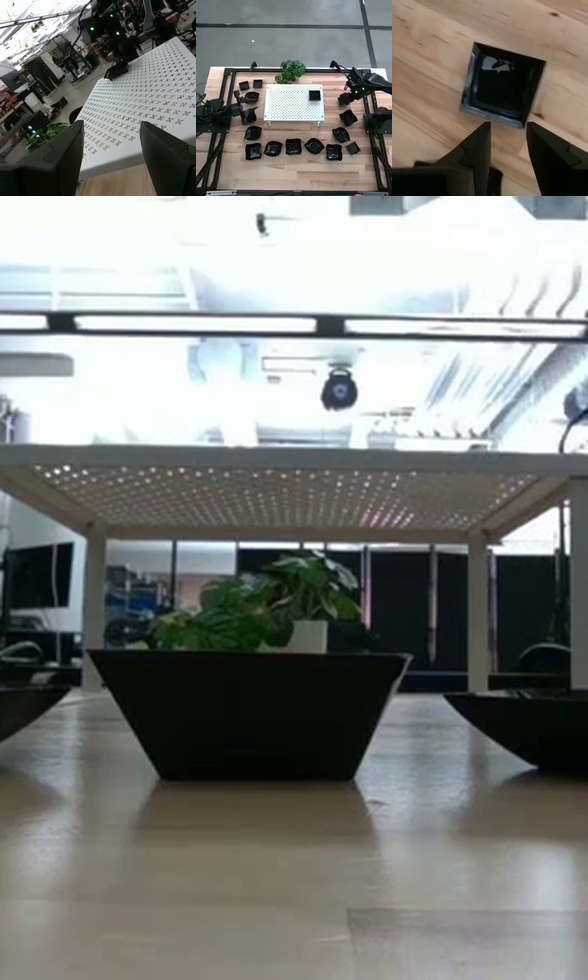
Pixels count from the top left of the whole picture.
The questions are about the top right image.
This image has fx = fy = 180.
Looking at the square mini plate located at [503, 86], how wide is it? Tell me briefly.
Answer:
Maybe 6.7 cm.
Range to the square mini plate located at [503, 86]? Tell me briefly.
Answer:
About 16.5 cm.
